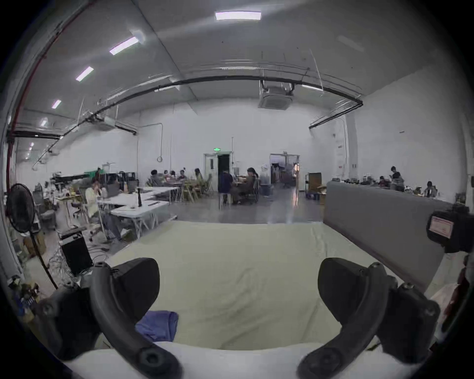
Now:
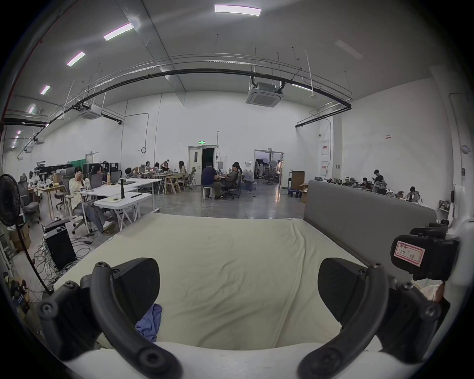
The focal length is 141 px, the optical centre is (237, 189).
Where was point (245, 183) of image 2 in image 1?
[262, 187]
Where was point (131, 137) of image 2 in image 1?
[146, 146]
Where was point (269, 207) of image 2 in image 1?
[288, 211]
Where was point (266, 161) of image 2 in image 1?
[282, 165]
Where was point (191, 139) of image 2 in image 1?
[206, 146]
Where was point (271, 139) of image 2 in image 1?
[286, 142]
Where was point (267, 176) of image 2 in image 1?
[284, 180]
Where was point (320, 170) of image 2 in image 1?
[337, 171]
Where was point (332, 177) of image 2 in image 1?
[350, 177]
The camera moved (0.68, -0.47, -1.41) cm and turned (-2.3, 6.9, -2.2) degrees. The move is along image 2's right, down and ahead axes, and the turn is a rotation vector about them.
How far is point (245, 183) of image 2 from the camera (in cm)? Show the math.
Same point in image 1: (262, 187)
Lens distortion: small
Without the rotation = (262, 187) rotated by (2.3, -6.9, 2.2) degrees = (245, 182)
Shift in y = 182 - 183 = -1 px, too small to triangulate
Depth by eye ≈ 652.8 cm
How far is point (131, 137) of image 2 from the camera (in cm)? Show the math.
Same point in image 1: (146, 146)
Lens distortion: too large to triangulate
Depth by eye ≈ 614.7 cm
